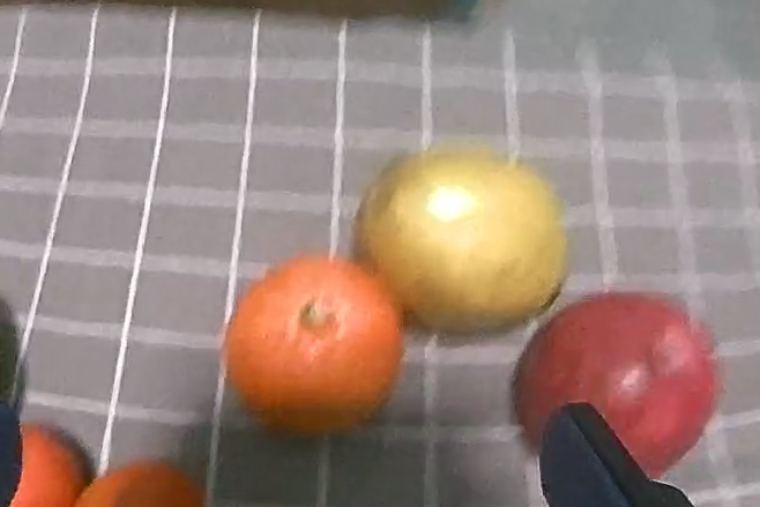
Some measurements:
Question: If a push sent the yellow-green fruit at (460, 230) sliding toward the red fruit at (633, 356), which direction would it head from the camera's viewpoint, right or left?
[A] right
[B] left
Answer: [A]

Question: Which way should the wrist camera pan, left or right, to push the red fruit at (633, 356) out of the image soonest?
[A] left
[B] right
Answer: [A]

Question: If the yellow-green fruit at (460, 230) rolls and bumps the large orange at (312, 340), does the large orange at (312, 340) get pushed right or left as the camera sees it?
[A] left
[B] right
Answer: [A]

